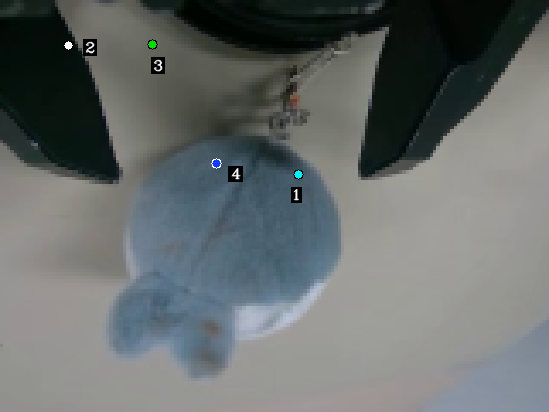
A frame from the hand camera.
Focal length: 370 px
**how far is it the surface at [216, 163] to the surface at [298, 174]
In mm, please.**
27 millimeters

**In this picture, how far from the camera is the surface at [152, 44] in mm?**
121 millimeters

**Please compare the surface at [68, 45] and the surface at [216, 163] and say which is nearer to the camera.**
the surface at [68, 45]

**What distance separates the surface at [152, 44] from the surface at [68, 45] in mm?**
45 millimeters

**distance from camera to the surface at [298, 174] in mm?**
122 millimeters

